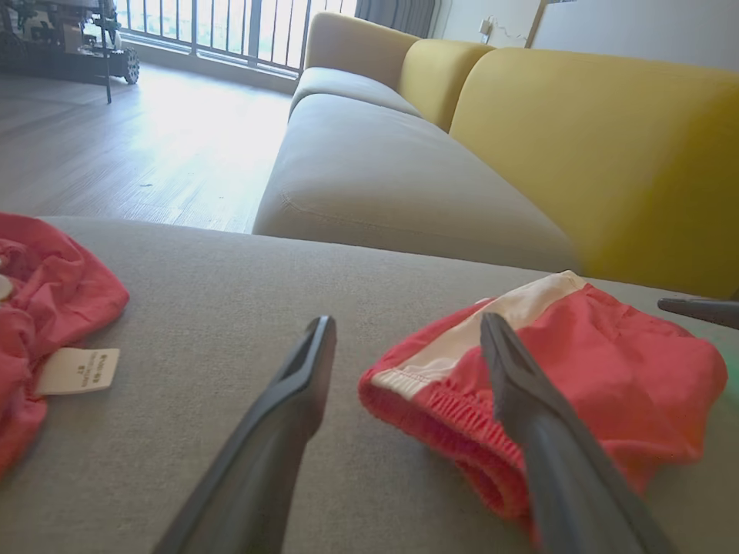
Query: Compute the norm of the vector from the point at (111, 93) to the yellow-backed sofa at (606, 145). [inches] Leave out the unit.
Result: 99.4
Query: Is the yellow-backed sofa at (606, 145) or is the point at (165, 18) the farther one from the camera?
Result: point at (165, 18)
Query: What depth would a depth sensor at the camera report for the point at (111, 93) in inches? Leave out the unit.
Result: 86.6
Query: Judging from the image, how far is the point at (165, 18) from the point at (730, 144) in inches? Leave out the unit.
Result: 158.6
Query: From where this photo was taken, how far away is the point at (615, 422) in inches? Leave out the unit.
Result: 6.5
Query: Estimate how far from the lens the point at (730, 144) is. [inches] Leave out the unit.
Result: 20.7
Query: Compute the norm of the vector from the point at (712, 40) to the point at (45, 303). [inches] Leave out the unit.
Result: 50.5
